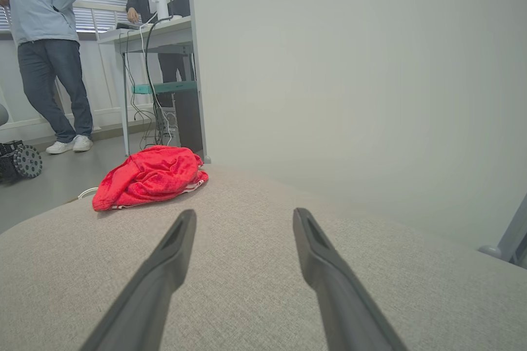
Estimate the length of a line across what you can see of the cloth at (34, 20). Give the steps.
Physical span ~ 35.7 cm
Edge pixels: (12, 22), (75, 18)
Apparent span = sqrt((75 - 12)**2 + (22 - 18)**2) = 63 px
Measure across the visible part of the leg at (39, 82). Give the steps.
Physical span ~ 69.4 cm
Edge pixels: (26, 42), (59, 141)
Apparent span = sqrt((59 - 26)**2 + (141 - 42)**2) = 104 px
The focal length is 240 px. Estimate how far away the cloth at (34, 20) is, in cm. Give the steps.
Distance = focal length * physical span / apparent span = 240 * 35.7 / 63 = 136.0 cm
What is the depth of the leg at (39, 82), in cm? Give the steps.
Distance = focal length * physical span / apparent span = 240 * 69.4 / 104 = 160.2 cm
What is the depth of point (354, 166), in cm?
64.0
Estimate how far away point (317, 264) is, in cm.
7.6
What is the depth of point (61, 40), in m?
1.489
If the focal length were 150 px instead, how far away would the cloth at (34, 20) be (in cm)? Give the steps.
Distance = focal length * physical span / apparent span = 150 * 35.7 / 63 = 85.0 cm
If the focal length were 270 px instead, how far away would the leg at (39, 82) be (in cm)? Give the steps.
Distance = focal length * physical span / apparent span = 270 * 69.4 / 104 = 180.2 cm
